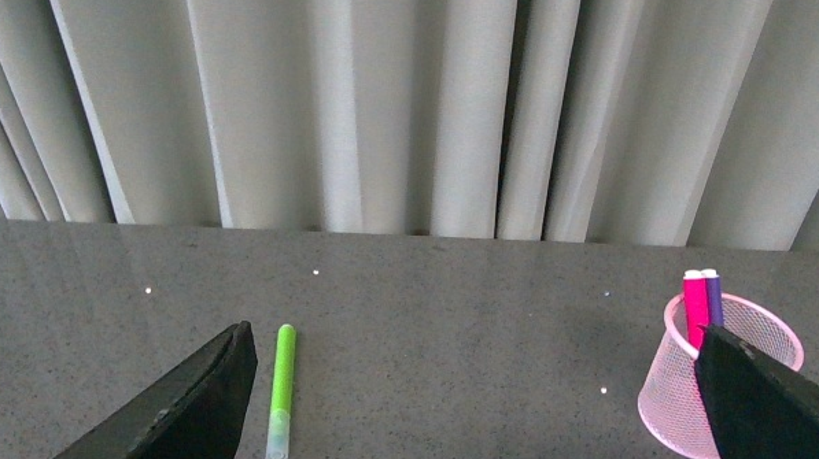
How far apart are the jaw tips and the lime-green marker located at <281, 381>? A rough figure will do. About 37cm straight-line.
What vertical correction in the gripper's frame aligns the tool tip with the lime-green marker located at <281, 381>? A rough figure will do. It's 25cm down in the gripper's frame.
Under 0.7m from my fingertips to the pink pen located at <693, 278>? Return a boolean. True
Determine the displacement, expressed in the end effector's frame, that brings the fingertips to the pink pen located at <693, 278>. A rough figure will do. Move the gripper 19cm right, 16cm down and 25cm forward.
